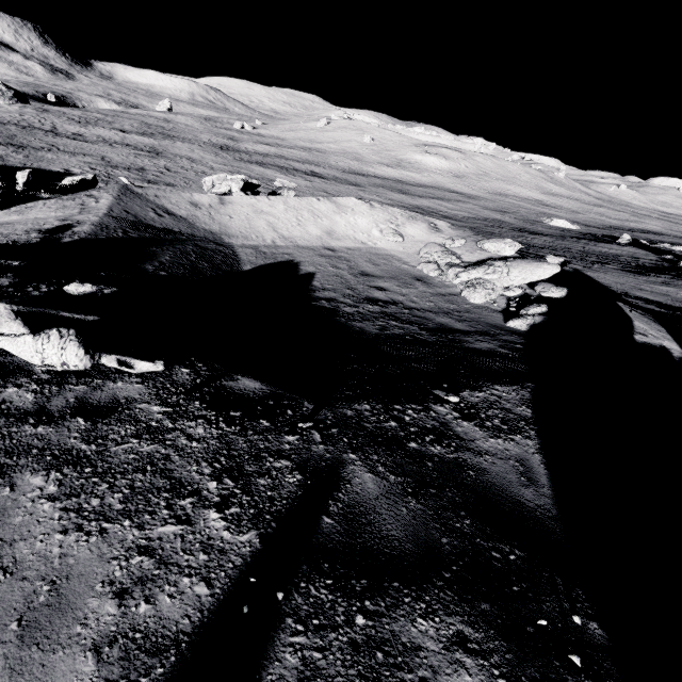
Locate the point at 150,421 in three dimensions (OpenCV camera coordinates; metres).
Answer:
(-1.97, 0.83, 3.53)

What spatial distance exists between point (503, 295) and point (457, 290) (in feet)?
4.35

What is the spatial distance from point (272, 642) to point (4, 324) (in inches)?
165

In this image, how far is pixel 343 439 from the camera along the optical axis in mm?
3566

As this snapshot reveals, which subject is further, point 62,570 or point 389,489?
point 389,489

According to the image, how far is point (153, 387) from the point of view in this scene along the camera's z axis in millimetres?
3979

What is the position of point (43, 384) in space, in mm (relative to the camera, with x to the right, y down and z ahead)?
(-3332, 483, 3814)

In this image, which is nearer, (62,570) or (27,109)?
(62,570)

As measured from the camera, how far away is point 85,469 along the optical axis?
9.69 ft

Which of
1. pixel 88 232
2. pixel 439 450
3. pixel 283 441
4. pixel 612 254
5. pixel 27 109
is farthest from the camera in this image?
pixel 27 109

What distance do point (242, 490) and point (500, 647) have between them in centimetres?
207

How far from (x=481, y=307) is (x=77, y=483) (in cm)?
934

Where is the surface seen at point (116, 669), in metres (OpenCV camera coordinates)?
(-1.19, 1.75, 1.82)

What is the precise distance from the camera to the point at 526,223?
57500 millimetres

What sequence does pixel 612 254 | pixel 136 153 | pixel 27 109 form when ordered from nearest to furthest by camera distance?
1. pixel 612 254
2. pixel 136 153
3. pixel 27 109

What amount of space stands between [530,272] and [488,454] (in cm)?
847

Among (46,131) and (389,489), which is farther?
(46,131)

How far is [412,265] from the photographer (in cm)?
1257

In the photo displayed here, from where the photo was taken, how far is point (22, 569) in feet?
7.25

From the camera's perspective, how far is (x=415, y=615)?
2.16 meters

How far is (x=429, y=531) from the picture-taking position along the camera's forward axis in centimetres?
275

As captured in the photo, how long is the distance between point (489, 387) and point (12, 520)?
5.31 meters

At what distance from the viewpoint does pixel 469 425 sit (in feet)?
13.7
